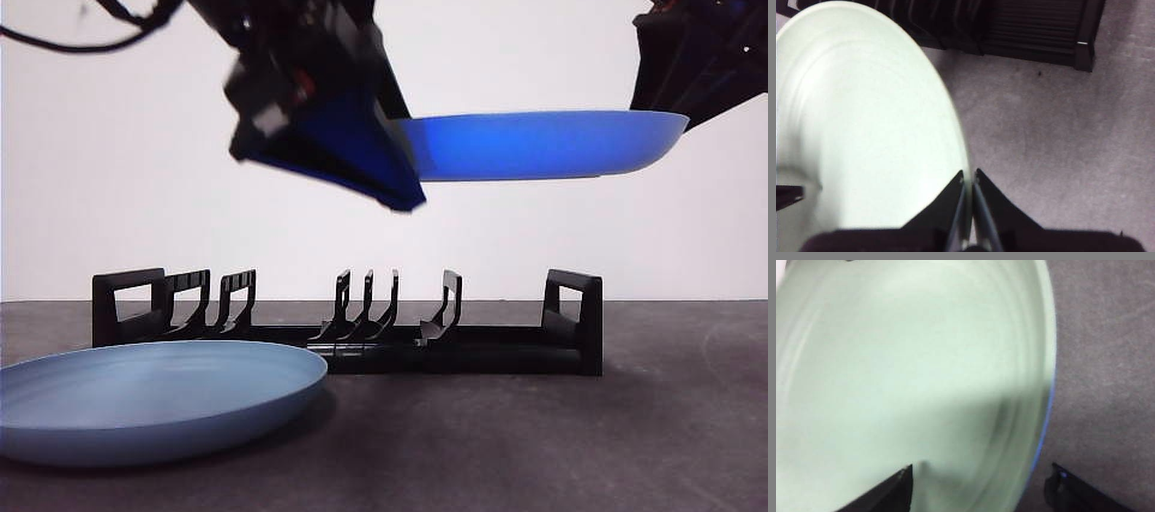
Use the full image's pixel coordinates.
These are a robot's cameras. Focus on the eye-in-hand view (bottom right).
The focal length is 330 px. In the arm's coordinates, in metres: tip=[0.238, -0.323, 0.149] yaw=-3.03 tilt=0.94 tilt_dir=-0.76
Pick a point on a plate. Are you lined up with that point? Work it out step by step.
Plate: at (903, 379)
Going straight down, the gripper lands at: (981, 476)
Error right in the picture ≈ -0.042 m
Error up in the picture ≈ 0.050 m
Picture right, in the arm's axes = (cos(yaw), sin(yaw)) = (cos(-3.03), sin(-3.03)) = (-0.994, -0.111)
Picture up, in the arm's axes = (-sin(yaw), cos(yaw)) = (0.111, -0.994)
Move = error right · picture right + error up · picture up = -0.042 · (-0.994, -0.111) + 0.050 · (0.111, -0.994) = (0.047, -0.045) m
Target = tip + move = (0.238, -0.323) + (0.047, -0.045) = (0.285, -0.368) m
Length of the move = √(0.047² + (-0.045)²) = 0.065 m
Lined up (within 0.02 m)? 0.065 ≥ 0.02, so no
